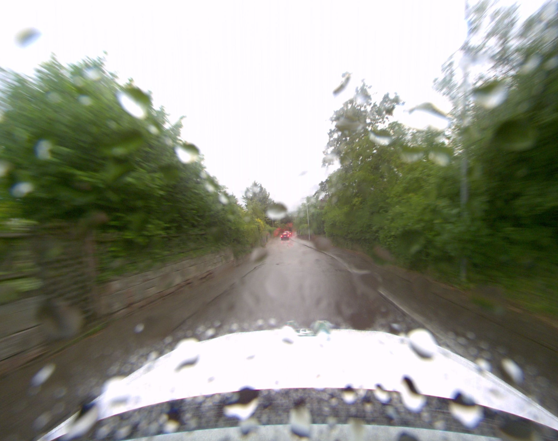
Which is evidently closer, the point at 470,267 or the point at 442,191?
the point at 470,267

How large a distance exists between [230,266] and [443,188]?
854 cm

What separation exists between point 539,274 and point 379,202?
22.8 feet

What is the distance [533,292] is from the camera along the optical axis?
3619 mm

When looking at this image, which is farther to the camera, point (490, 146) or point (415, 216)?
point (415, 216)

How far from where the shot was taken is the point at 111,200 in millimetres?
5134

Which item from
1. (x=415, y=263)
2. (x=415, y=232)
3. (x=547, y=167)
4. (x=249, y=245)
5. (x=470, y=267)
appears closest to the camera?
(x=547, y=167)

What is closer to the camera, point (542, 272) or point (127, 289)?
point (542, 272)

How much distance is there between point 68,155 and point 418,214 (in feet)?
24.1

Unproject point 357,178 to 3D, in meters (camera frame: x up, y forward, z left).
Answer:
(1.74, 10.74, -3.38)

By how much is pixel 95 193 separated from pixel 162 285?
2.38 m

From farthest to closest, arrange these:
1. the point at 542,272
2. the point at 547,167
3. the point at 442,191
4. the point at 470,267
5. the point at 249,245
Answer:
1. the point at 249,245
2. the point at 442,191
3. the point at 470,267
4. the point at 542,272
5. the point at 547,167

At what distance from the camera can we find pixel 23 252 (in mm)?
3534

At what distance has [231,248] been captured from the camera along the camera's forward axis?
11872 millimetres

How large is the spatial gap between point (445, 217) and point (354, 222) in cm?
895

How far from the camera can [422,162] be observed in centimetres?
807

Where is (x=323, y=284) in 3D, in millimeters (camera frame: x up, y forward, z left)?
(-1808, 7149, -1282)

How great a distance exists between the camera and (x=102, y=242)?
15.8 feet

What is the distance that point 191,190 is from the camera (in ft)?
23.5

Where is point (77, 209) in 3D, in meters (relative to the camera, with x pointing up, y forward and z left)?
(0.18, 5.14, 3.66)

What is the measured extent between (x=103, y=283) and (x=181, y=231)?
3123 millimetres

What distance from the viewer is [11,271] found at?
11.0ft

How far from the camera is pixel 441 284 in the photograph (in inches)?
222
